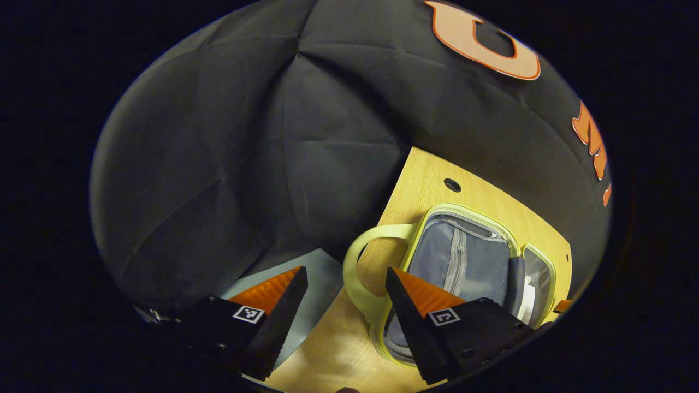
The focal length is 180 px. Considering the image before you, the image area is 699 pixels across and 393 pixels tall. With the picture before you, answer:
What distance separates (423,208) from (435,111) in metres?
0.297

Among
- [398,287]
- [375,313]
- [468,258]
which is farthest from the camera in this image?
[468,258]

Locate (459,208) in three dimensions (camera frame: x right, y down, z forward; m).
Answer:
(0.207, 0.022, 0.278)

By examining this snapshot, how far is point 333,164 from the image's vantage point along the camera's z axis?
521mm

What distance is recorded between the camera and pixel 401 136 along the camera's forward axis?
47.7 centimetres

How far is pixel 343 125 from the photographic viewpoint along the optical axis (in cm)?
45.2

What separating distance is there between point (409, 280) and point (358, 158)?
1.504 ft

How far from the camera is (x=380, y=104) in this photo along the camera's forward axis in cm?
40.3

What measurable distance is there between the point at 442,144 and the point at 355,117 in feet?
0.883

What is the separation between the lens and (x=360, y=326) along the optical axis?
0.167m

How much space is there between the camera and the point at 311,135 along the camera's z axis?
1.510 ft

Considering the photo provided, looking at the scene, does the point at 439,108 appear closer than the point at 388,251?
No

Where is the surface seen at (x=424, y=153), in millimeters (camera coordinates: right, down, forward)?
(227, -156, 476)

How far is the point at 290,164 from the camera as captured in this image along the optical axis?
0.505 m

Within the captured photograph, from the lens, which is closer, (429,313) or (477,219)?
(429,313)

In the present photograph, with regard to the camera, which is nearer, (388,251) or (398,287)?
(398,287)

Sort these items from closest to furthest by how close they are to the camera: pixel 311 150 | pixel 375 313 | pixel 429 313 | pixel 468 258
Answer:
1. pixel 429 313
2. pixel 375 313
3. pixel 468 258
4. pixel 311 150

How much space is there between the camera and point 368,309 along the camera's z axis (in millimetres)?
174

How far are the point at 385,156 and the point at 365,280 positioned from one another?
1.396ft

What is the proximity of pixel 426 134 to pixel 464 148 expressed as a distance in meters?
0.127

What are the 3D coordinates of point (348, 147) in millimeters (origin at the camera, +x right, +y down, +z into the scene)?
(-4, -171, 495)

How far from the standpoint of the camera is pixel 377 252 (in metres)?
0.245

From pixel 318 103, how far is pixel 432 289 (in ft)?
1.640
